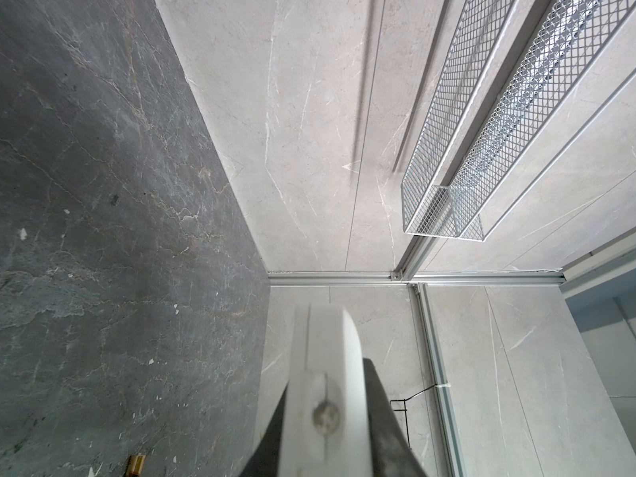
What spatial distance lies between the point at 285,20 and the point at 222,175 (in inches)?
8.51

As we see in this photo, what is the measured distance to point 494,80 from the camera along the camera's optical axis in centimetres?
32.9

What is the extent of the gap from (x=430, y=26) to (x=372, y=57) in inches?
2.72

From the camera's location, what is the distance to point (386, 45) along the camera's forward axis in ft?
0.987

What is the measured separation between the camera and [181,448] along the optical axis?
0.321 metres

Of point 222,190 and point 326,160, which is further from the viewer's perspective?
point 326,160

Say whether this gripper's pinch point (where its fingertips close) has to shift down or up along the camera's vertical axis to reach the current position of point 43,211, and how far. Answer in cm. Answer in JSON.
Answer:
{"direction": "up", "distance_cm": 6.1}

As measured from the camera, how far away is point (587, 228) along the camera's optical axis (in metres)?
0.617

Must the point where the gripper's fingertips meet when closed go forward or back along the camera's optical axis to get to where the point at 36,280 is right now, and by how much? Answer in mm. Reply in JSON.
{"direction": "forward", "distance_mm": 63}

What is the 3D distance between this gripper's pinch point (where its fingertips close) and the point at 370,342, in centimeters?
74.4

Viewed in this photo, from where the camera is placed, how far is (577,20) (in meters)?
0.238

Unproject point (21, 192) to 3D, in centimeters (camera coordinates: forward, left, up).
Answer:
(14.9, 15.5, 2.3)

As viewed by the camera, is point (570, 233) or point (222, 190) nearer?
point (222, 190)

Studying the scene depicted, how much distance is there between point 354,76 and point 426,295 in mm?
675

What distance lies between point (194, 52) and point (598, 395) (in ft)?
3.834

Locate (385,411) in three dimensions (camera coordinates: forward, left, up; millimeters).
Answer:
(76, -19, -45)

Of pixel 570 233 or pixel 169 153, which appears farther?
pixel 570 233

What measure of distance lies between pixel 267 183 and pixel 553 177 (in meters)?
0.542

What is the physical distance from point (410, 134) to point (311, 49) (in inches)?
7.52

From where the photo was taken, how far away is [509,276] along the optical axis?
2.763ft

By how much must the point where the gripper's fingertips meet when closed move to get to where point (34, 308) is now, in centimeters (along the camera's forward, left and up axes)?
(6.2, 16.0, 1.1)

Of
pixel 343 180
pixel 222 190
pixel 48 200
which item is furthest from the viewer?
pixel 343 180

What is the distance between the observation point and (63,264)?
174 millimetres

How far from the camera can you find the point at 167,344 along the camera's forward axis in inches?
11.28

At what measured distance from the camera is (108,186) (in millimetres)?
205

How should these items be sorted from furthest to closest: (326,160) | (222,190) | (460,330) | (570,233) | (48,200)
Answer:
(460,330) → (570,233) → (326,160) → (222,190) → (48,200)

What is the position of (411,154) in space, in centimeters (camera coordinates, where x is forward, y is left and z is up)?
(44.0, -16.1, 13.5)
